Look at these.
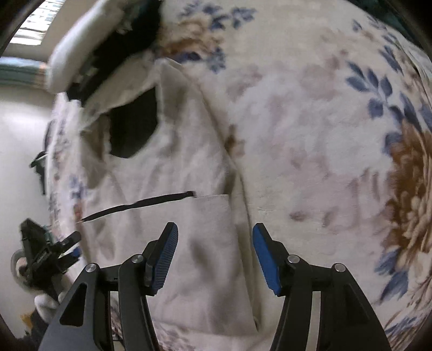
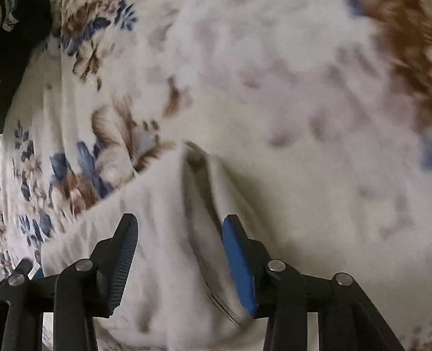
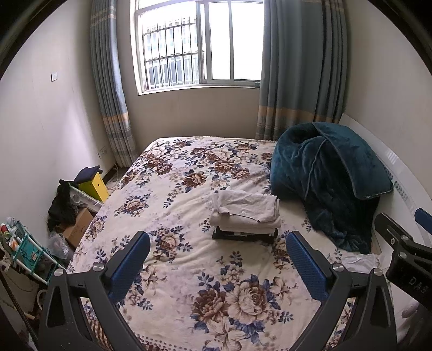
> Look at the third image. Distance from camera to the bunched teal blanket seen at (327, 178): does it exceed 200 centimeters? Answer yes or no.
No
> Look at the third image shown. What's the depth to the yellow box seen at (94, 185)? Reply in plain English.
The camera is 124.1 centimeters from the yellow box seen at (94, 185).
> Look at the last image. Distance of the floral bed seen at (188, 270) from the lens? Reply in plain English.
About 59.3 centimeters.
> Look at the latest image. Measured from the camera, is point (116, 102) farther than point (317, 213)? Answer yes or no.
Yes
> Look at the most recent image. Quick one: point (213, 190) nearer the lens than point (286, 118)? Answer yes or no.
Yes
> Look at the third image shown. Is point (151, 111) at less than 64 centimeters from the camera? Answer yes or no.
No
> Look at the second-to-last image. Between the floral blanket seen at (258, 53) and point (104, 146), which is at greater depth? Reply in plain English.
Point (104, 146) is farther.
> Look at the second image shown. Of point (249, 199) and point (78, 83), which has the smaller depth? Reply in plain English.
Point (249, 199) is closer.
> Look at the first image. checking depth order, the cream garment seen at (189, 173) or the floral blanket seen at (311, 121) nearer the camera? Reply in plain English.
The floral blanket sits closer.
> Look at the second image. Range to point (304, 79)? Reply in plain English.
Approximately 14.5 centimeters.
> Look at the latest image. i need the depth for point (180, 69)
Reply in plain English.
It's about 142.0 centimeters away.
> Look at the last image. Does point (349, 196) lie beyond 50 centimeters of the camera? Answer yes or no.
Yes
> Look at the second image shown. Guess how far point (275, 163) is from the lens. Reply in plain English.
Looks like 16.2 centimeters.
